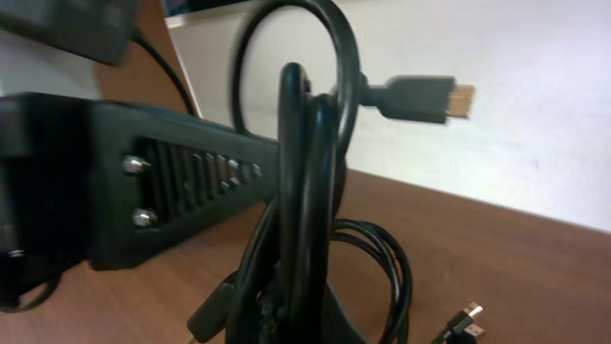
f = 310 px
<question>Pick the nearer of the spot at (445, 289) and the spot at (544, 223). Use a full sentence.</question>
<answer>Between the spot at (445, 289) and the spot at (544, 223), the one closer to the camera is the spot at (445, 289).</answer>
<question>Pick the nearer of the spot at (472, 280) and the spot at (181, 273). Use a full sentence.</question>
<answer>Between the spot at (472, 280) and the spot at (181, 273), the one closer to the camera is the spot at (472, 280).</answer>
<question>Pick the nearer of the spot at (284, 320) and the spot at (179, 291). Use a full sentence.</question>
<answer>Between the spot at (284, 320) and the spot at (179, 291), the one closer to the camera is the spot at (284, 320).</answer>
<question>Give me the depth of the spot at (109, 238). A rough figure will do. Use a full sentence.</question>
<answer>Relative to the camera, the spot at (109, 238) sits at a depth of 5 inches.</answer>
